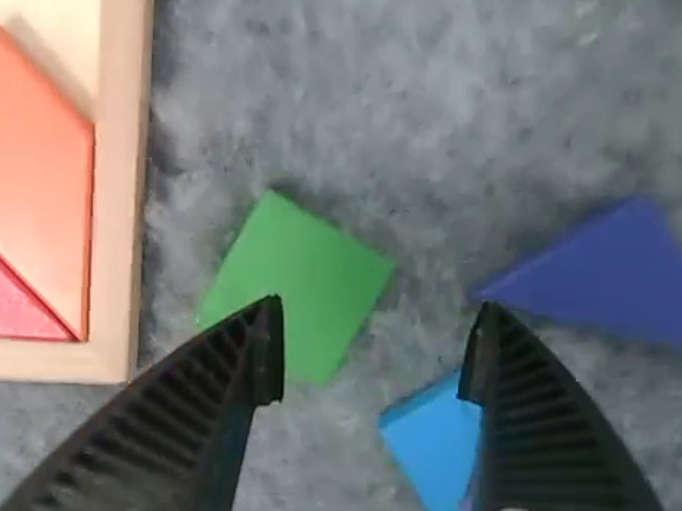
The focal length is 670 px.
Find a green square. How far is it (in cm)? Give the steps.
Pixel: (295, 283)
Opposite edges: (225, 254), (358, 330)
Span in pixels = sqrt((358 - 225)^2 + (330 - 254)^2) = 153 px
Physical span: about 3.6 cm
Distance from the camera = focal length * physical span / span in pixels = 670 * 3.6 / 153 = 15.8 cm
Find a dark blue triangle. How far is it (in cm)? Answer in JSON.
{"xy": [612, 277], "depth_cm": 15.7}
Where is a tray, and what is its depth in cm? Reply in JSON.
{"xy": [127, 145], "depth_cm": 15.0}
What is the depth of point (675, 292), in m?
0.157
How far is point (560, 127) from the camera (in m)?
0.163
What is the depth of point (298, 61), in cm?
15.7
